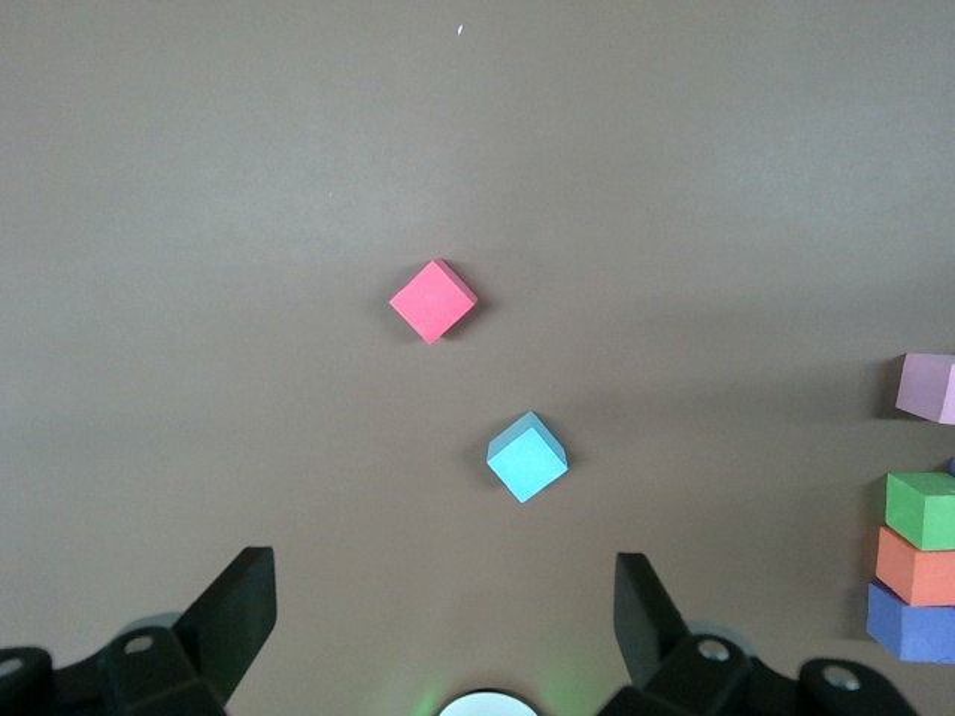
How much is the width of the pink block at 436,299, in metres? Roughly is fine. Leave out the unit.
0.06
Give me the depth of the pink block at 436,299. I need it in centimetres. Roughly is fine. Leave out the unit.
57
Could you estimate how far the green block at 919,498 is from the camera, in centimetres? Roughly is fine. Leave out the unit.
58
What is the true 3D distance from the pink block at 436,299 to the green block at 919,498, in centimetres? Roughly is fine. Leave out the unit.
53
